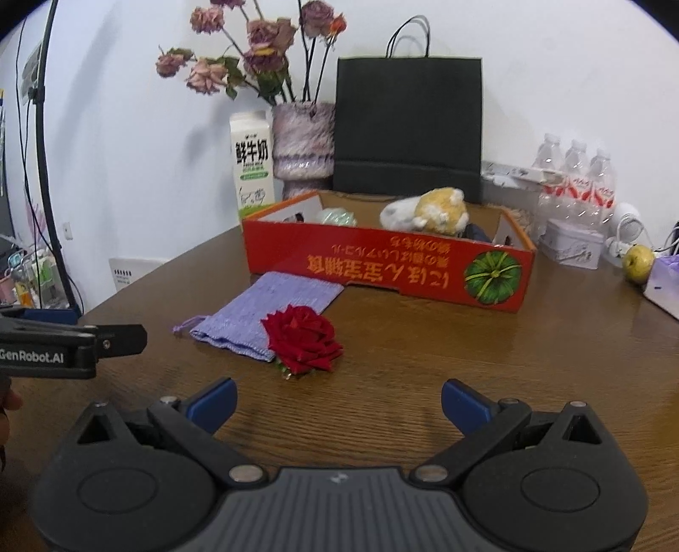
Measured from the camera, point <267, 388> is 21.4 centimetres away.
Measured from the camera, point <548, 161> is 46.1 centimetres away.
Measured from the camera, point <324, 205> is 55.1 centimetres away.
